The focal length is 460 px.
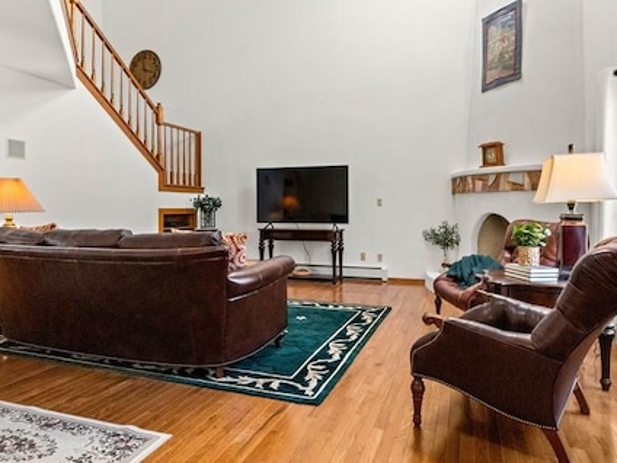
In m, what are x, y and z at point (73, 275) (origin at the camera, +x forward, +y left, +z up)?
(2.96, 1.51, -0.28)

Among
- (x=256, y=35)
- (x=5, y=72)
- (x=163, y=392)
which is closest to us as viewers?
(x=163, y=392)

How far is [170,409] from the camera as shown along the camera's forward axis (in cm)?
249

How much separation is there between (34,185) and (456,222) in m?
5.06

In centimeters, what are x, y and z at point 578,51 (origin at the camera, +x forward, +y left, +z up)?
(441, -262, 175)

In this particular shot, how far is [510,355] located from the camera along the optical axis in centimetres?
196

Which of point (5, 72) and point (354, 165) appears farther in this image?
point (354, 165)

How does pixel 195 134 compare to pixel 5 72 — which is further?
pixel 195 134

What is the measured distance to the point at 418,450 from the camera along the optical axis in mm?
2047

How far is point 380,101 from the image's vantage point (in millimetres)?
6613

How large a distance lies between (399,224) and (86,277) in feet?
14.9

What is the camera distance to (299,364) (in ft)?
10.3

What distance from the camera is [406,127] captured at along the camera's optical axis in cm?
648

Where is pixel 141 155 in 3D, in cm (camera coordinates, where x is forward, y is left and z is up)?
(638, 231, 106)

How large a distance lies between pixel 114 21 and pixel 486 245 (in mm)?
7495

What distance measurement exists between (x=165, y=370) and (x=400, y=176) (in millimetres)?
4476

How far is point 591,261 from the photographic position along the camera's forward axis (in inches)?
67.5

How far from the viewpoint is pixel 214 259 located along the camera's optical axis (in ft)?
8.69

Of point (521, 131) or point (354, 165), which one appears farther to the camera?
point (354, 165)

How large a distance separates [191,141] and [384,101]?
10.6ft

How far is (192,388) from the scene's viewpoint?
2787mm

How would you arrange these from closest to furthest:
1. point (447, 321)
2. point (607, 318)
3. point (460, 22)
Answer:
point (607, 318) < point (447, 321) < point (460, 22)

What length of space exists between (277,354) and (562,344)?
2010 millimetres
